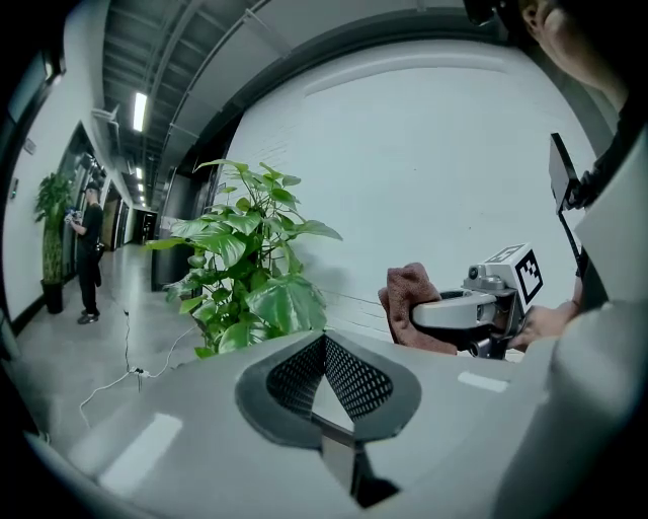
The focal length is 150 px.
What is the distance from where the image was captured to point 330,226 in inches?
31.78

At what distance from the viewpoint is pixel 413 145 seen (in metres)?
0.60

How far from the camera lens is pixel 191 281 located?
1.895ft

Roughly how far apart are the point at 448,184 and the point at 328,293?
77.6cm

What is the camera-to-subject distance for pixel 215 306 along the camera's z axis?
1.551 ft

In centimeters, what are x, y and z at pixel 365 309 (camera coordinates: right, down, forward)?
(19.6, 24.8, 68.6)

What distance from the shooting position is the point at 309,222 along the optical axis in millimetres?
636

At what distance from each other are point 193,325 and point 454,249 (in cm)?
292.6

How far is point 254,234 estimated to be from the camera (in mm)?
540

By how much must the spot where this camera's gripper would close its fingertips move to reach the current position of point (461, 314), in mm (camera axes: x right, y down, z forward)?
(141, 9, 16)

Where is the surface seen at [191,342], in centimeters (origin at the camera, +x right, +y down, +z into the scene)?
(-168.0, 108.7, 144.1)

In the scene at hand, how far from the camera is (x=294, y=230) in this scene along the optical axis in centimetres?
57.0

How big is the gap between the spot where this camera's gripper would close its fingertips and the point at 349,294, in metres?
0.64

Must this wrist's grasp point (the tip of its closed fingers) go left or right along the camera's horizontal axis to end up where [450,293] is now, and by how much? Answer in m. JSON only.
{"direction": "right", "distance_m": 0.181}

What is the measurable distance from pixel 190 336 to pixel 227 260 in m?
2.20

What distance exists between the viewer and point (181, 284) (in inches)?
23.04

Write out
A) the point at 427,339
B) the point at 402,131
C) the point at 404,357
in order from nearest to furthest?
the point at 404,357 → the point at 427,339 → the point at 402,131

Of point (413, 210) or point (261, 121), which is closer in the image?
point (413, 210)

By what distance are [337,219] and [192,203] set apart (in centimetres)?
352.6

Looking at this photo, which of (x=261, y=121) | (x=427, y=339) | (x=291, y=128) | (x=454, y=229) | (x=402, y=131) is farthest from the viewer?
(x=261, y=121)

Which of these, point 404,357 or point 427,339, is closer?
point 404,357

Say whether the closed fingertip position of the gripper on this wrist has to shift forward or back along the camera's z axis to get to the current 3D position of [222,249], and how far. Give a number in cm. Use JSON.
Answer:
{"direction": "forward", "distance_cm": 25.0}

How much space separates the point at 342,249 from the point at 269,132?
143.2 cm

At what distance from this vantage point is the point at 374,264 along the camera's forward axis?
682mm

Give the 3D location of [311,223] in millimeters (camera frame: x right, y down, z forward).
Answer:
(-51, -142, 631)

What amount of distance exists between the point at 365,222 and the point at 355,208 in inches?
3.64

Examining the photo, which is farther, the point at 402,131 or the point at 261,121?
the point at 261,121
